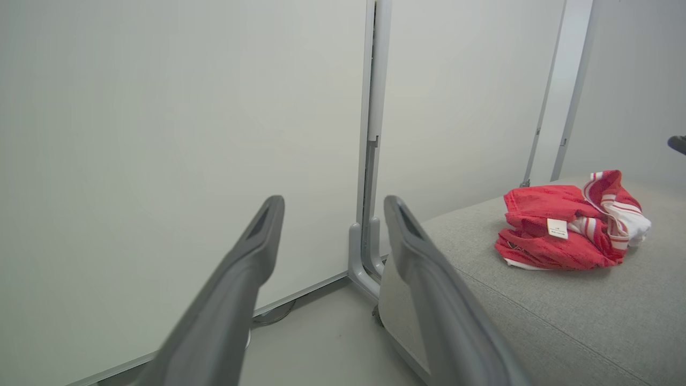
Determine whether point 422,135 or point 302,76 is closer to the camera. Point 302,76
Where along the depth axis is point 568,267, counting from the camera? 0.384 metres
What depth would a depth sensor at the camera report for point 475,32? 0.864 metres
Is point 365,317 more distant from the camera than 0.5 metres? Yes
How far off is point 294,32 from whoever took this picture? 0.549 metres
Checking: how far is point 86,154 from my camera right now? 0.411 metres
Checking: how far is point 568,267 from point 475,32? 0.803 metres
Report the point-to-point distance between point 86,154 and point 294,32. 0.441 metres
